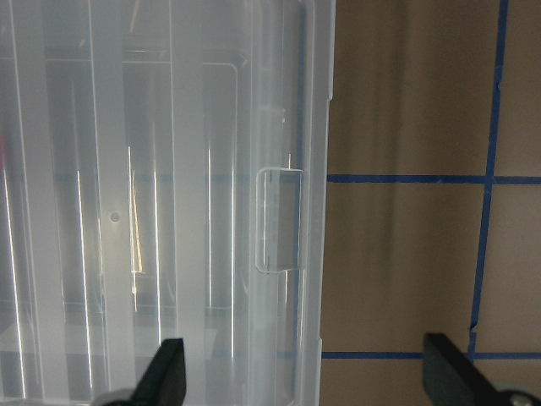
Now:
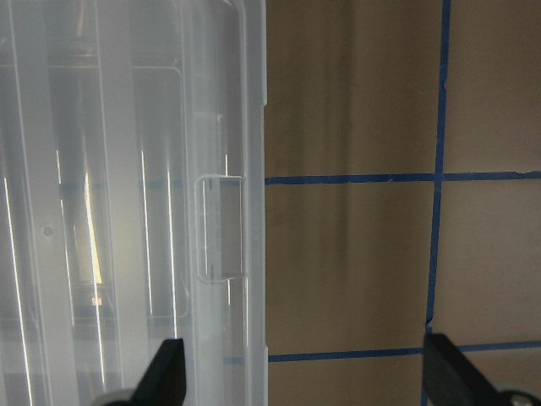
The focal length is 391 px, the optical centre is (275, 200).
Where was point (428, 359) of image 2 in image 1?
on the gripper
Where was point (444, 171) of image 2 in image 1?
[495, 174]
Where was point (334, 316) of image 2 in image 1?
[381, 313]
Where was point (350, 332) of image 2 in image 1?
[396, 330]
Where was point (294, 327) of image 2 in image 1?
[341, 323]
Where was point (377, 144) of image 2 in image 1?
[430, 144]
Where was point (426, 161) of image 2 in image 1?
[477, 164]
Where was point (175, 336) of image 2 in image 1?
[230, 325]
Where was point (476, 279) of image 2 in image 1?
[524, 281]
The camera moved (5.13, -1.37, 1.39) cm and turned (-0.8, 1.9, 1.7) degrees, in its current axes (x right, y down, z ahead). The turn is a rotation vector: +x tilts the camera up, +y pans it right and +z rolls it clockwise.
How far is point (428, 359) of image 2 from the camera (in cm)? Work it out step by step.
In image 1: it moves with the camera, so can't triangulate
Estimated depth ≈ 14.0 cm
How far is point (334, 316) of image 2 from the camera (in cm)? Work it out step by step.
In image 1: (381, 313)
Lens distortion: small
With the camera's turn undone = (381, 313) rotated by (0.8, -1.9, -1.7) degrees = (370, 303)
Parallax in x = 370 - 334 = 36 px
Pixels from centre = 370 - 275 = 95 px
Depth = (focal length · move right - pixels from centre · move ahead) / parallax = (391 · 5.13 - 95 · 1.39) / 36 = (2005.83 - 132.05) / 36 = 1873.78 / 36 = 52.0 cm
